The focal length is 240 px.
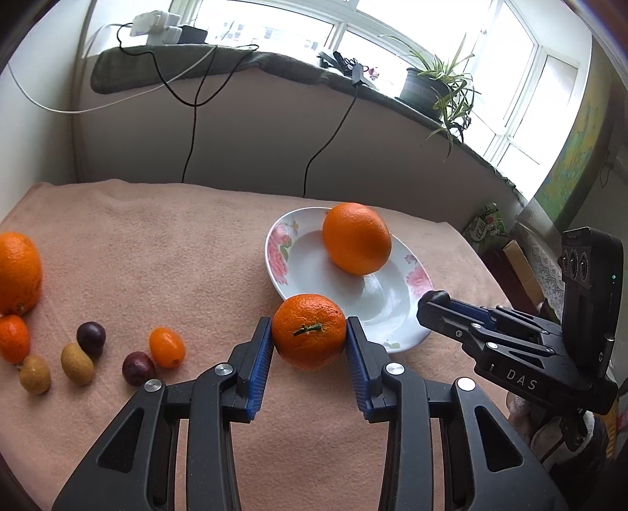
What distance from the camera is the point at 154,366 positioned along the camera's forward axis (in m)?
0.128

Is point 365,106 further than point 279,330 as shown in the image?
Yes

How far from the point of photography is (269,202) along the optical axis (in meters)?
0.308

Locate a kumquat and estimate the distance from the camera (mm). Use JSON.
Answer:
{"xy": [167, 347], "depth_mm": 126}

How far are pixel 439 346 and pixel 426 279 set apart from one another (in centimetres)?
7.6

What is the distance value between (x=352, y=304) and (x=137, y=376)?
190 mm

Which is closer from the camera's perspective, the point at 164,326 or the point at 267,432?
the point at 267,432

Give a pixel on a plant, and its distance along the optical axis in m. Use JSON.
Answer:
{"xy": [440, 87], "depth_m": 0.374}

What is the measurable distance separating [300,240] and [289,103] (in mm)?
274

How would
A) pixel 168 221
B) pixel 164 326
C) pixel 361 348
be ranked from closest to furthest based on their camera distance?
pixel 361 348, pixel 164 326, pixel 168 221

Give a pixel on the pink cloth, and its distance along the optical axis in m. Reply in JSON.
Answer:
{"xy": [157, 244], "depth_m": 0.197}

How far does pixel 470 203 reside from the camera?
2.247 feet

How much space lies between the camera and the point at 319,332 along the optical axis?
10.0cm

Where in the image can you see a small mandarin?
(14,339)

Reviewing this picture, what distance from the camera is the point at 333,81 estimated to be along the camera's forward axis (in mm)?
338

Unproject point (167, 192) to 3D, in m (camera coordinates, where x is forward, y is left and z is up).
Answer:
(0.251, 0.175, 0.085)

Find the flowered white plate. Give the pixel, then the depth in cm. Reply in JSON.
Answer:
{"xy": [385, 311], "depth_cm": 22.8}

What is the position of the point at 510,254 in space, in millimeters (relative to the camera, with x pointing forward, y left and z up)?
(637, -712, 27)

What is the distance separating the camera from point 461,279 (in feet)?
1.100

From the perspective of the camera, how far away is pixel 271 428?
126 millimetres

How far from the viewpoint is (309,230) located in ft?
0.840

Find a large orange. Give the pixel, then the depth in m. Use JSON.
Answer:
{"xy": [356, 238], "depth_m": 0.214}

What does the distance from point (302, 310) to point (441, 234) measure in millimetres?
424
